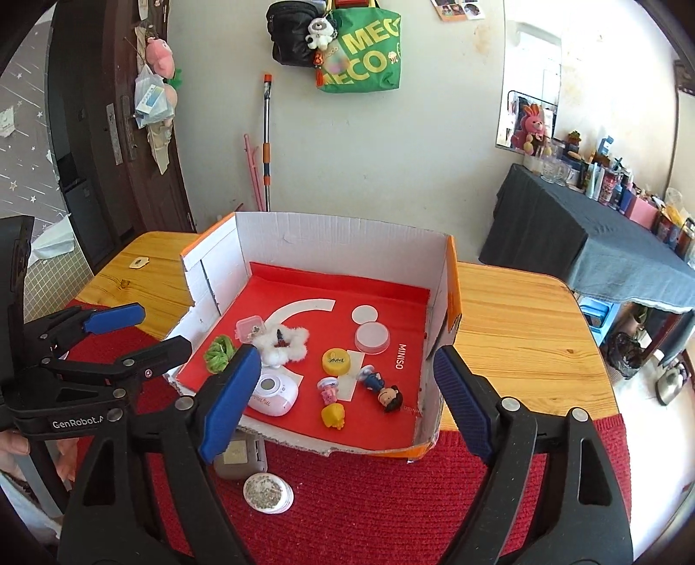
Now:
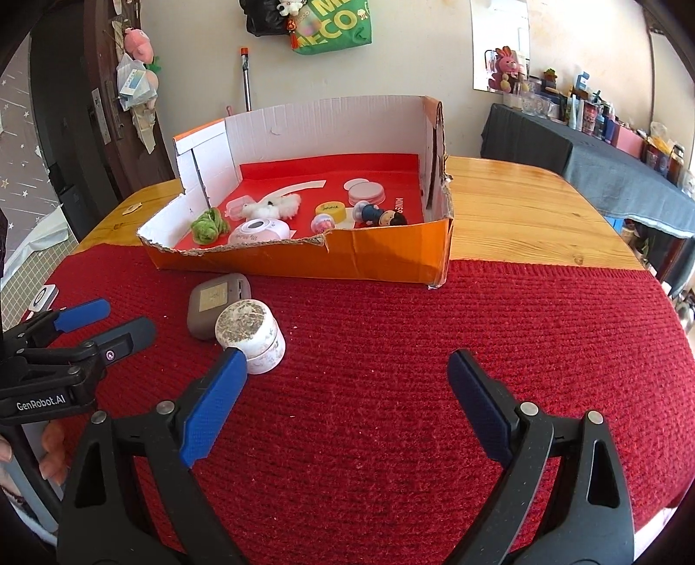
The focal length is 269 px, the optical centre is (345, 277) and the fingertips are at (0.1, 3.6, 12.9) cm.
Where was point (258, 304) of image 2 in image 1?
[275, 480]
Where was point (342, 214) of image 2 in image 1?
[346, 368]
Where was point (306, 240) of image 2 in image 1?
[316, 453]
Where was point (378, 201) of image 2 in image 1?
[382, 351]
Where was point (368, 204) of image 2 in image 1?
[371, 372]
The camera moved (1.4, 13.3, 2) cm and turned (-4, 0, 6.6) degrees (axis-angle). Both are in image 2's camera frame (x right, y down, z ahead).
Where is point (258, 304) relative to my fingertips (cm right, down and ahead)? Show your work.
In image 1: (275, 480)
Lens distortion: too large to triangulate
Depth ≈ 14.5 cm
Right of the camera ≈ -4.9 cm
Down from the camera ≈ 1.5 cm
From the fingertips = (right, down, depth) - fingertips = (-4.9, 1.5, 14.5) - (0.1, 3.6, 12.9) = (-5.0, -2.1, 1.6) cm
Between the fingers? no
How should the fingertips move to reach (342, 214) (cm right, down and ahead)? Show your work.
In image 1: (346, 368)
Lens distortion: small
Without the rotation = (346, 368) rotated by (4, 0, -6.6) degrees = (355, 347)
Disparity in y = 347 - 214 = 133 px
Pixels from centre = 347 - 277 = 70 px
Depth = (focal length * move down - pixels from centre * move ahead) / disparity = (269 * 13.3 - 70 * 2) / 133 = (3577.7 - 140) / 133 = 3437.7 / 133 = 25.8 cm
Right of the camera = (x - centre x) * depth / focal length = (342 - 345) * 25.8 / 269 = -0.3 cm
Down from the camera = (y - centre y) * depth / focal length = (214 - 277) * 25.8 / 269 = -6.0 cm
From the fingertips = (right, down, depth) - fingertips = (-0.3, -6.0, 25.8) - (0.1, 3.6, 12.9) = (-0.4, -9.6, 12.9) cm
Between the fingers? no
